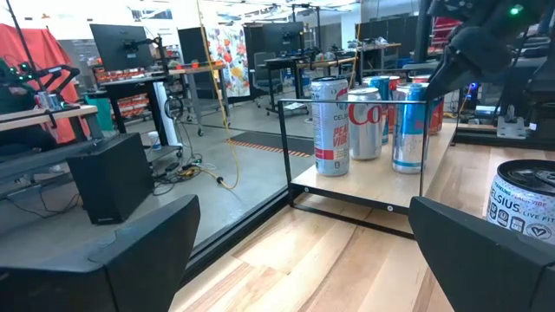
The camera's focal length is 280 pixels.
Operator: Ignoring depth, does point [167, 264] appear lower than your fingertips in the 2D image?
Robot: Yes.
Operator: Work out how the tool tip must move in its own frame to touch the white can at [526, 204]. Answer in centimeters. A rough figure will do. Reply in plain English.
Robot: Go 18 cm right, 5 cm down and 10 cm forward.
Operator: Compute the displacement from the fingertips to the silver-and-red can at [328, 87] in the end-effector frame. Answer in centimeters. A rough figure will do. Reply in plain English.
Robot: 6 cm right, 1 cm up and 34 cm forward.
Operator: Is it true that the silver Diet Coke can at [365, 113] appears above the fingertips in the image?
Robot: Yes.
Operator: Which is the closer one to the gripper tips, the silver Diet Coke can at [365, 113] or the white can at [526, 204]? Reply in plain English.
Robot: The white can is the closer one.
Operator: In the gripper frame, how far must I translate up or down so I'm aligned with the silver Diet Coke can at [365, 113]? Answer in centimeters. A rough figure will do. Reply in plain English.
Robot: The gripper should go 4 cm down.
